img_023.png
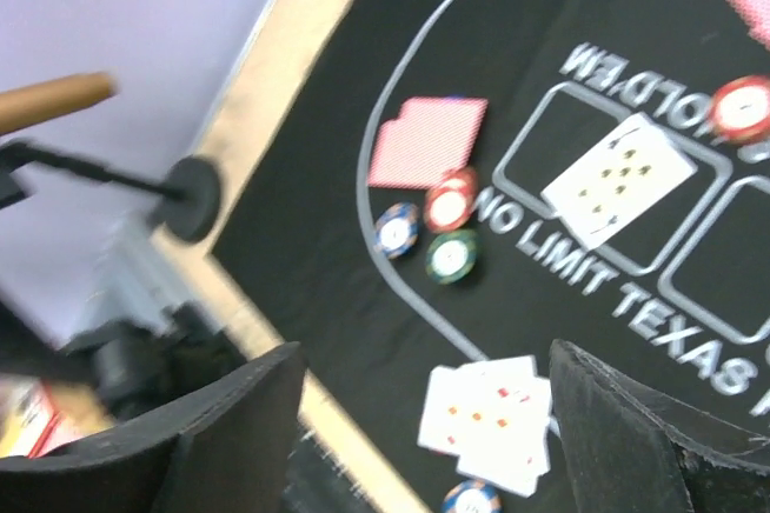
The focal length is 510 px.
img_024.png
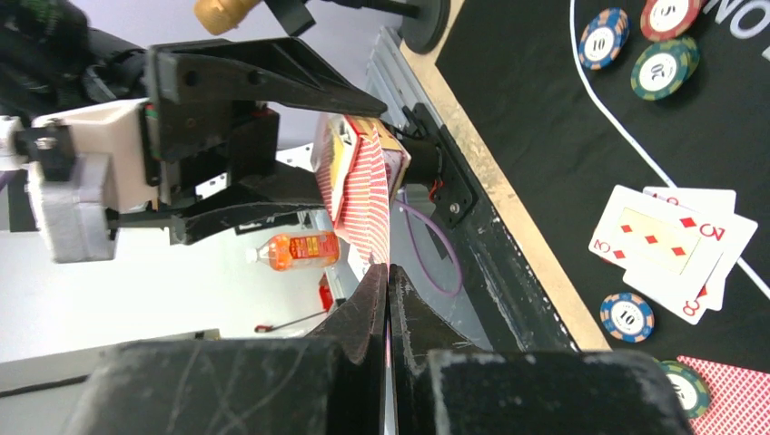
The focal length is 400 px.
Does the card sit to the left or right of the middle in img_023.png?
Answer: right
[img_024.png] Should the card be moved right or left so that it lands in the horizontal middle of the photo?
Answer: left
